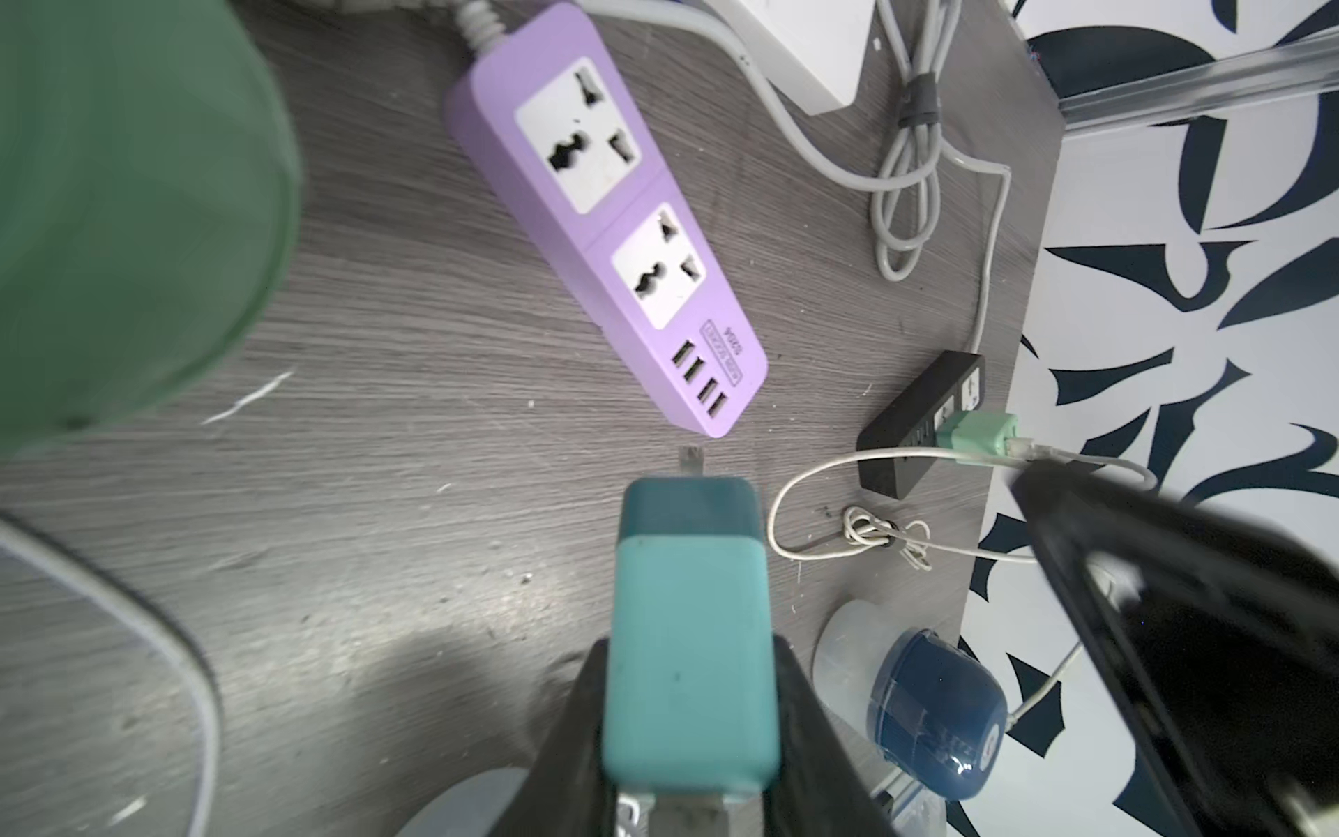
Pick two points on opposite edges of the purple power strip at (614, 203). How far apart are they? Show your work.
True span ≈ 15.5 cm
Endpoints: (497, 45), (755, 393)
Span in the image = sqrt((755 - 497)^2 + (393 - 45)^2) = 433 px
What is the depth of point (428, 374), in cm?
16.4
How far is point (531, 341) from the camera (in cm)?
18.5
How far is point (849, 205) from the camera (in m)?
0.302
